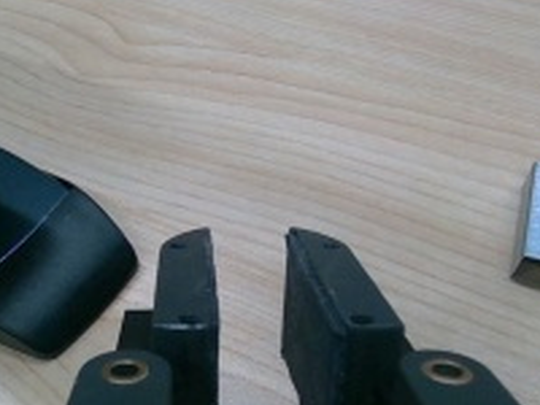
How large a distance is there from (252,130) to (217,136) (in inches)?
0.47

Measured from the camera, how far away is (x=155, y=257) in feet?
0.54

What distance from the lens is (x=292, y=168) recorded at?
0.19 m

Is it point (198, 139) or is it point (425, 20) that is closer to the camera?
point (198, 139)

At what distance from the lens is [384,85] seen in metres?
0.21

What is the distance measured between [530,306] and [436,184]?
0.148 feet

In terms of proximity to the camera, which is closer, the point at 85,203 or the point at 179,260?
the point at 179,260

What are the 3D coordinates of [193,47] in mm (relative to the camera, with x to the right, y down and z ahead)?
(-31, -61, 234)

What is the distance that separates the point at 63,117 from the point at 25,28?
0.225 ft

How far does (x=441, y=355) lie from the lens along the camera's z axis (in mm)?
74

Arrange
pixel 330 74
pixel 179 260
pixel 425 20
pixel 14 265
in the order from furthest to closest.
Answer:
pixel 425 20 → pixel 330 74 → pixel 14 265 → pixel 179 260

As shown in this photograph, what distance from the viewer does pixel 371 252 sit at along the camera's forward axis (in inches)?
6.52

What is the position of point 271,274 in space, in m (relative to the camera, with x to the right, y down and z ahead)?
(0.000, 0.020, 0.161)

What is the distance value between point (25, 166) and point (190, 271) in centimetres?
10.4

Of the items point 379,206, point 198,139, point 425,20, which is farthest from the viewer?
point 425,20

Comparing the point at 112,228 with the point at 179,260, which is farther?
the point at 112,228

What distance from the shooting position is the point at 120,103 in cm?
21.1

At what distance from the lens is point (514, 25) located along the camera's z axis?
0.24 meters

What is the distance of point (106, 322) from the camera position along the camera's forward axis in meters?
0.15

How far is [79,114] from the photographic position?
207mm

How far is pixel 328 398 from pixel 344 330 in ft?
0.04

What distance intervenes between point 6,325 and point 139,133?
8.5cm

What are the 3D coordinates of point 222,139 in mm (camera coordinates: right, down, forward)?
(-16, -21, 197)
